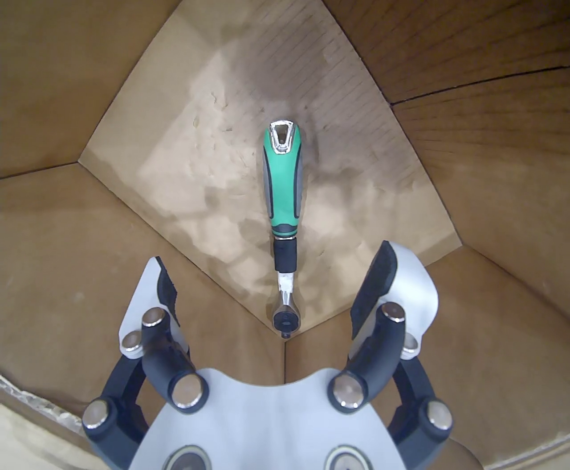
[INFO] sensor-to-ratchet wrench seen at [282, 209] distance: 6.6 in
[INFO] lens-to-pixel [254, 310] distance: 9.7 in
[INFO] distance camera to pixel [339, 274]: 8.6 in
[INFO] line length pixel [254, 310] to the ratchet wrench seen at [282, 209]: 5.3 in
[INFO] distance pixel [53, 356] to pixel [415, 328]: 7.0 in
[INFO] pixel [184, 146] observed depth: 6.9 in
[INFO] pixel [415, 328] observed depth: 3.1 in
